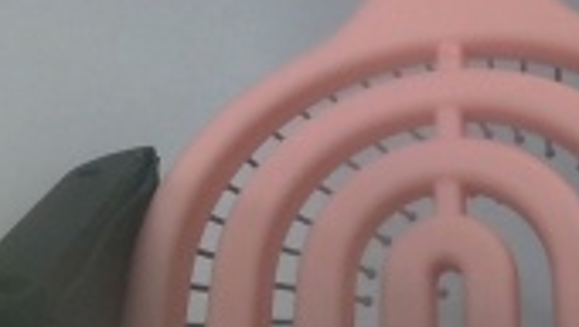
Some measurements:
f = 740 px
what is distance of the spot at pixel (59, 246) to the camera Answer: About 74 millimetres
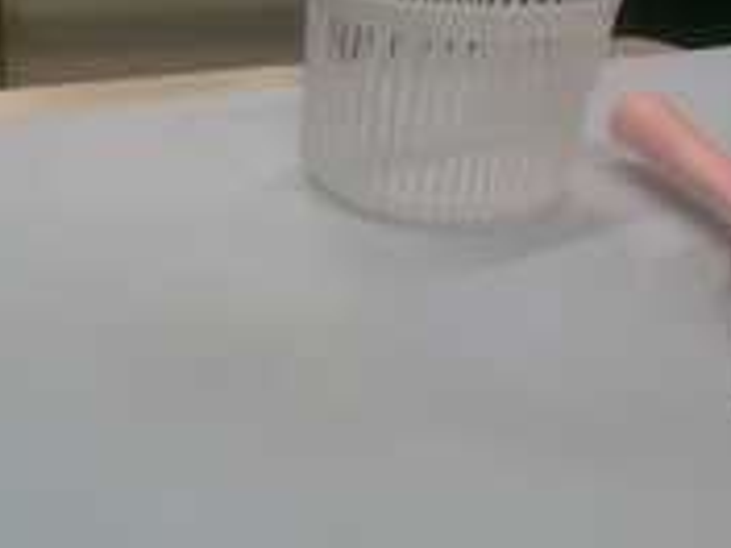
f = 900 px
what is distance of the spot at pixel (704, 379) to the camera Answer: About 311 millimetres
